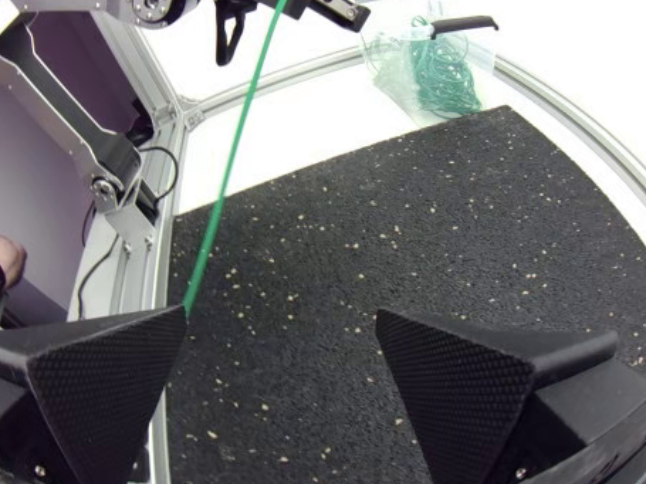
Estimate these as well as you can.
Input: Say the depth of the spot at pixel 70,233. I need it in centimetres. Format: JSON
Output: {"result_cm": 130.5}
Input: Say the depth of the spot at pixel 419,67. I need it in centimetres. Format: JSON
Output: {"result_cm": 39.1}
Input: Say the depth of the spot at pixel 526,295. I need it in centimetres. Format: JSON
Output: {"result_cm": 27.1}
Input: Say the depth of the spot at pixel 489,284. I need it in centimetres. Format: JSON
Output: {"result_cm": 29.0}
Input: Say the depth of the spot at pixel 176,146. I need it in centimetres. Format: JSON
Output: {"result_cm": 57.9}
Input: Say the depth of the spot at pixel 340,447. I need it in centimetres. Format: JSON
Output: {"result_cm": 23.1}
